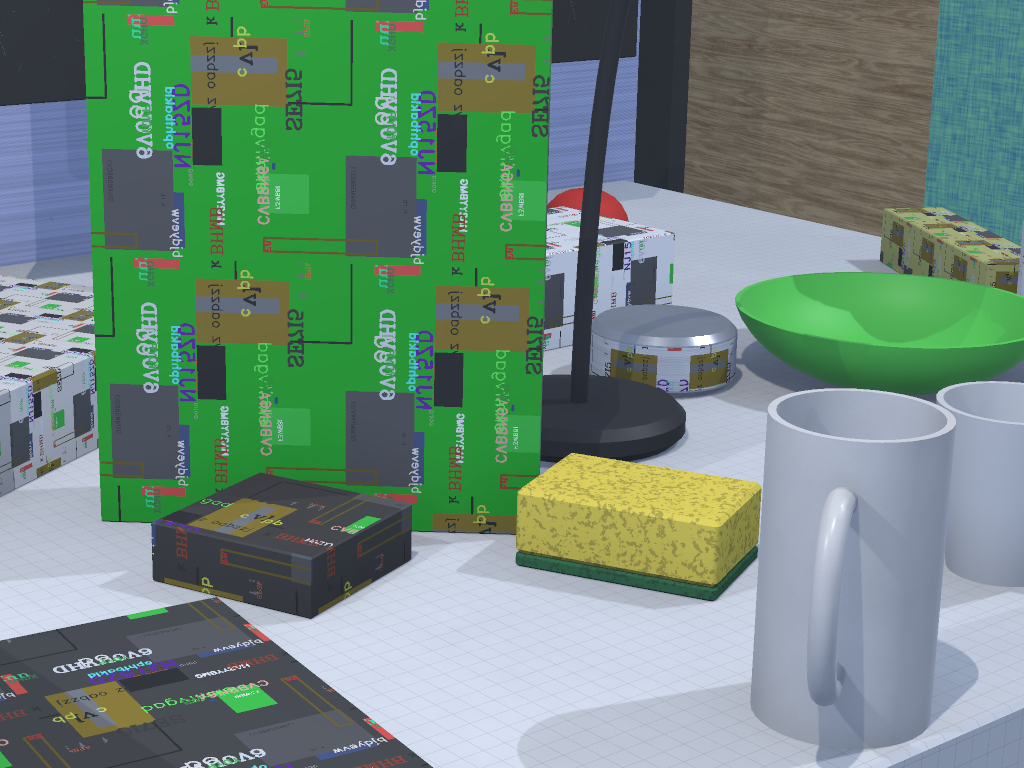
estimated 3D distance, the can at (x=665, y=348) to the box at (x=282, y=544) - 35.9 cm
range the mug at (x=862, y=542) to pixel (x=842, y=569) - 3.1 cm
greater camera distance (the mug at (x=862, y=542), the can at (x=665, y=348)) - The can
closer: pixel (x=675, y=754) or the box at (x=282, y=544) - Pixel (x=675, y=754)
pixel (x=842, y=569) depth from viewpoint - 67.5 cm
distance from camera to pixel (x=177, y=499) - 92.7 cm
